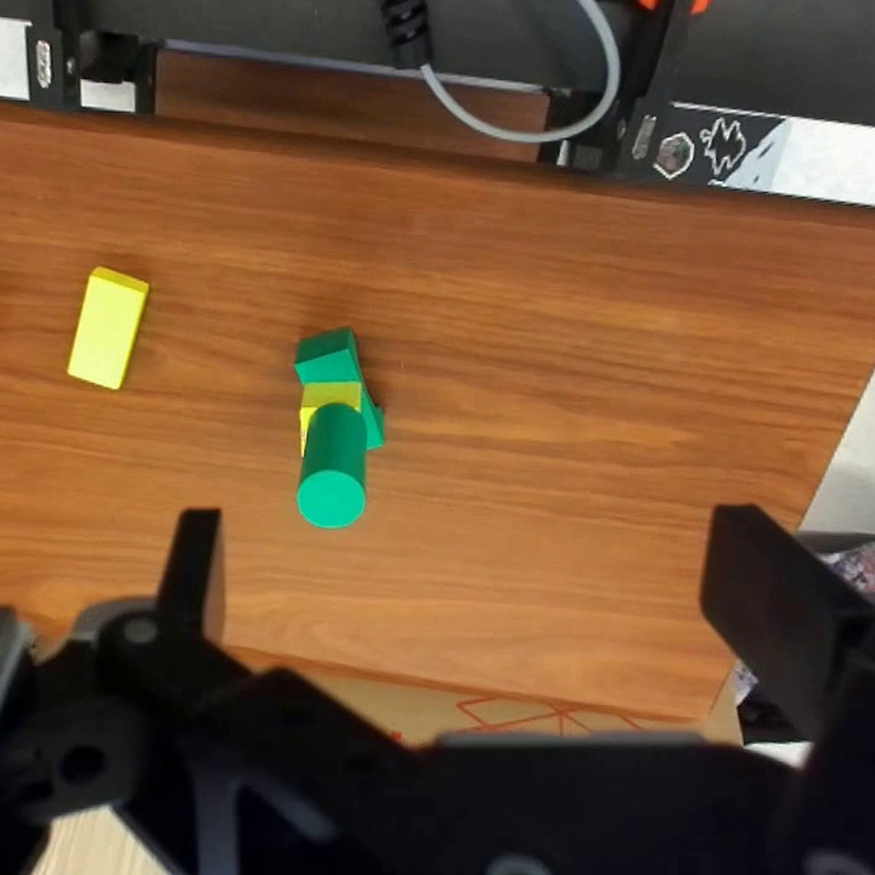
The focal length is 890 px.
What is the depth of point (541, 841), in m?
0.073
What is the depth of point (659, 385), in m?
0.467
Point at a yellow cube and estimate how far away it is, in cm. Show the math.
Location: (116, 293)
Endpoints: (78, 320), (136, 335)
Size in the image = sqrt((136 - 78)^2 + (335 - 320)^2) = 60 px
Real size ≈ 3.1 cm
Depth = focal length * real size / size in the image = 890 * 3.1 / 60 = 46.0 cm
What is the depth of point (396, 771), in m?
0.083
